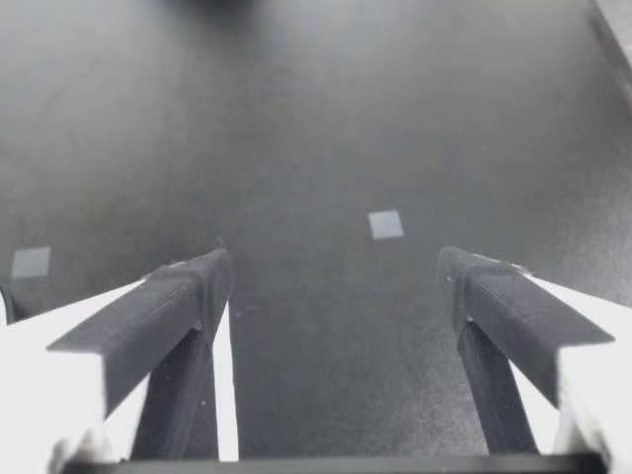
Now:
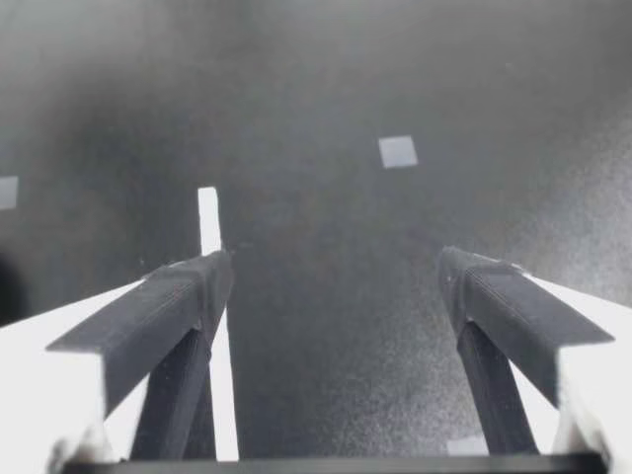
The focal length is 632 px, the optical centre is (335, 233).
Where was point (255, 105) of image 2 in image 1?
[259, 184]
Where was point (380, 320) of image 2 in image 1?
[370, 375]
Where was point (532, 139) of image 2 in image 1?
[505, 213]
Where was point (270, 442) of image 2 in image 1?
out of view
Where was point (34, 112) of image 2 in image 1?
[65, 191]
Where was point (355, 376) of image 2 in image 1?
[347, 426]
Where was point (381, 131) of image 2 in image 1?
[371, 207]
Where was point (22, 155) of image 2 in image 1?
[54, 229]
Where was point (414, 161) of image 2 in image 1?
[400, 232]
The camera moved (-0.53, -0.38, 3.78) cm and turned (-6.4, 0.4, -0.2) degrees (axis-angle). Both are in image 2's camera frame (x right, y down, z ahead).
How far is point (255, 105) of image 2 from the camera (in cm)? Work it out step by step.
In image 1: (259, 184)
Lens distortion: small
With the camera's turn undone = (259, 184) rotated by (6.4, -0.4, 0.2) degrees = (254, 112)
Parallax in y = 112 - 105 = 7 px, too small to triangulate
Estimated depth: about 32.0 cm
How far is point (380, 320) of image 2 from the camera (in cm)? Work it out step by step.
In image 1: (370, 375)
Lens distortion: small
With the camera's turn undone = (370, 375) rotated by (6.4, -0.4, 0.2) degrees = (365, 302)
Parallax in y = 302 - 320 = -18 px
Pixels from centre = 302 - 233 = 69 px
Depth = (focal length * move down - pixels from centre * move ahead) / parallax = (632 * (-0.38) - 69 * 3.78) / (-18) = (-240.16 - 260.82) / (-18) = -500.98 / (-18) = 27.8 cm
